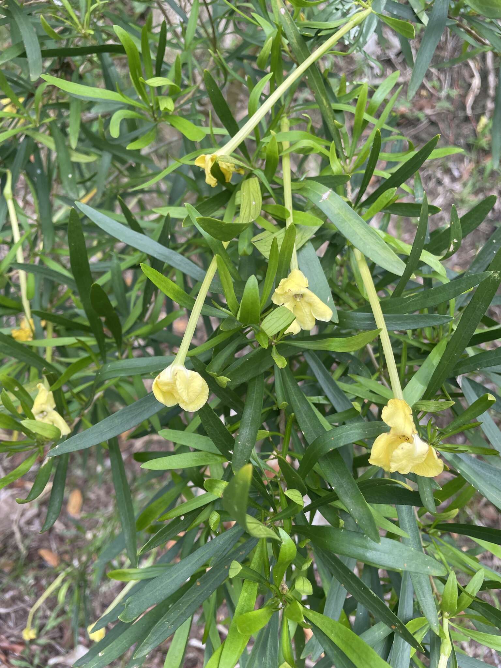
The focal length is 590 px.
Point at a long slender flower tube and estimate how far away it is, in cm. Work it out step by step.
Location: (397, 409)
Edges: (358, 250), (411, 471)
Size in pixels = √((411 - 358)² + (471 - 250)²) = 227 px
Physical size ≈ 8.8 cm
Distance from the camera = focal length · physical size / size in pixels = 590 · 8.8 / 227 = 22.9 cm
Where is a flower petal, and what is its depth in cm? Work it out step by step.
Location: (190, 389)
Edges: (182, 367), (198, 409)
Size in pixels = √((198 - 182)² + (409 - 367)²) = 45 px
Physical size ≈ 1.8 cm
Distance from the camera = focal length · physical size / size in pixels = 590 · 1.8 / 45 = 23.6 cm
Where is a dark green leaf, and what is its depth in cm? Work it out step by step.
Location: (123, 500)
Edges: (112, 439), (135, 567)
Size in pixels = √((135 - 112)² + (567 - 439)²) = 130 px
Physical size ≈ 7.2 cm
Distance from the camera = focal length · physical size / size in pixels = 590 · 7.2 / 130 = 32.7 cm
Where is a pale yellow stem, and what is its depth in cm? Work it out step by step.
Location: (288, 84)
Edges: (218, 155), (365, 9)
Size in pixels = √((365 - 218)² + (155 - 9)²) = 207 px
Physical size ≈ 9.1 cm
Distance from the camera = focal length · physical size / size in pixels = 590 · 9.1 / 207 = 25.9 cm
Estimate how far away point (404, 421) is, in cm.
22.4
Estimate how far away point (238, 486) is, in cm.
18.4
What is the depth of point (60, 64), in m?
0.400
